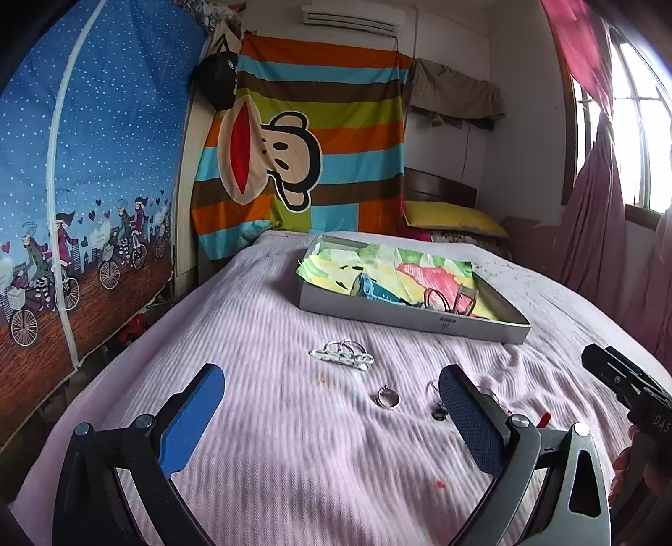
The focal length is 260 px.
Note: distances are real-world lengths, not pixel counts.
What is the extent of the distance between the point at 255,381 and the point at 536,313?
48.6 centimetres

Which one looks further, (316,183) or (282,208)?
(316,183)

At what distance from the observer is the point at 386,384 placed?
21.4 centimetres

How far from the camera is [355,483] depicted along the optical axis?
4.54 inches

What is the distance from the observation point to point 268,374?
0.185 meters

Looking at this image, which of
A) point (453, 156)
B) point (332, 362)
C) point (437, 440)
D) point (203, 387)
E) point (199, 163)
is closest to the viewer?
point (203, 387)

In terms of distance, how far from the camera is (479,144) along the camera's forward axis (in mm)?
1585

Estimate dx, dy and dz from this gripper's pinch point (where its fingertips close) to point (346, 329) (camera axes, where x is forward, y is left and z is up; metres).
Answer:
(0.153, -0.016, -0.006)

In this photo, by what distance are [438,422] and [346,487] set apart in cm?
10.2

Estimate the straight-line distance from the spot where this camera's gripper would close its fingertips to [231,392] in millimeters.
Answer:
80

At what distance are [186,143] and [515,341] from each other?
1.471m

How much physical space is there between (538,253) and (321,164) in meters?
1.416

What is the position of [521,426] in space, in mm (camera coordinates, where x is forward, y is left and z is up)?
(57, -60, -42)

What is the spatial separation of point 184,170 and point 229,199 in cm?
30.5

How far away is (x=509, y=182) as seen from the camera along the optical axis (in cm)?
137.1

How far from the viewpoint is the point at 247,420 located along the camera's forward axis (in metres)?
0.137

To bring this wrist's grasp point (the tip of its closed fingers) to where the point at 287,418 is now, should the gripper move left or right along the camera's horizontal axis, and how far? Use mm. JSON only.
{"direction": "left", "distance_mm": 27}

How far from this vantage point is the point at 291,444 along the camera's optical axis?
0.427 ft

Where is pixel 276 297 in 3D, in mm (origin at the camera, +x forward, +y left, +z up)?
(298, 64, -6)

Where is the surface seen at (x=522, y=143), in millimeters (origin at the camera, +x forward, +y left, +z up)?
(1178, -1302, 1021)

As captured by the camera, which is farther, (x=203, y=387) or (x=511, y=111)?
(x=511, y=111)

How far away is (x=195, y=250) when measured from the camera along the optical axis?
1360 mm

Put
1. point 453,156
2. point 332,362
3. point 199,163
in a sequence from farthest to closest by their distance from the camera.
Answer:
point 453,156
point 199,163
point 332,362

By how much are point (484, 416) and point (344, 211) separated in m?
1.552

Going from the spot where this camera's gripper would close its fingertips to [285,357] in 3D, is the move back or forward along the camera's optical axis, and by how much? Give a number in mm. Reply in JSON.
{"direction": "forward", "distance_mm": 80}

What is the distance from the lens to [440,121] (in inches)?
56.81

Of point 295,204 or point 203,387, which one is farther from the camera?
point 295,204
